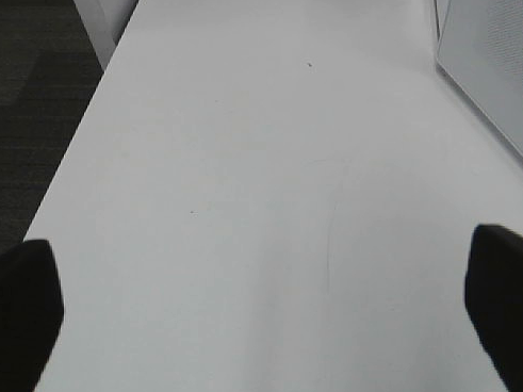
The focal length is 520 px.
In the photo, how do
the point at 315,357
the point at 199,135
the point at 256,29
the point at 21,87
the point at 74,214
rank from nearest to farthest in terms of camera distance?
the point at 315,357, the point at 74,214, the point at 199,135, the point at 256,29, the point at 21,87

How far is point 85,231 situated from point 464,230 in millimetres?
301

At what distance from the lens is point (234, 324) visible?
1.243 feet

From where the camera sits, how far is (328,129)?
47.9 cm

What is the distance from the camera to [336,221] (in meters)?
0.421

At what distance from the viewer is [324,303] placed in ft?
1.255

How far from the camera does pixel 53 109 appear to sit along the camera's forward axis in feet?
4.957

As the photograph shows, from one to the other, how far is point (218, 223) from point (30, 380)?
1.047 feet

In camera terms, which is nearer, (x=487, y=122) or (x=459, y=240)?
(x=459, y=240)

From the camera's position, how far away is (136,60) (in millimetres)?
555

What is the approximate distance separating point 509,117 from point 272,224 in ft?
0.695

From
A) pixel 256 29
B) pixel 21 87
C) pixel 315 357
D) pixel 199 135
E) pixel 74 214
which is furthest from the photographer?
pixel 21 87

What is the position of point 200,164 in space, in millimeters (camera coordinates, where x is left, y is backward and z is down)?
(54, -466, -28)

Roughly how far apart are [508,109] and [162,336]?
322mm

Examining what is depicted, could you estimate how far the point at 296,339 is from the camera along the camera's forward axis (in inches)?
14.55

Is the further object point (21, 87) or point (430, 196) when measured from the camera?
point (21, 87)

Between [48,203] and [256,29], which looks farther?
[256,29]

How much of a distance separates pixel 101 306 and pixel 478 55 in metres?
0.364

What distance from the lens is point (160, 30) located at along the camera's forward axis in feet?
1.908

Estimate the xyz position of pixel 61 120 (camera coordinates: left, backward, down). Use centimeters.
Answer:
(56.2, -147.9, -21.1)

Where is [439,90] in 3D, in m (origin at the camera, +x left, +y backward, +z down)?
(-0.169, -0.497, -0.101)

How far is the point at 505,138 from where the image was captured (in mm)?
457

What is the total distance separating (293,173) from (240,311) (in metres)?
0.130
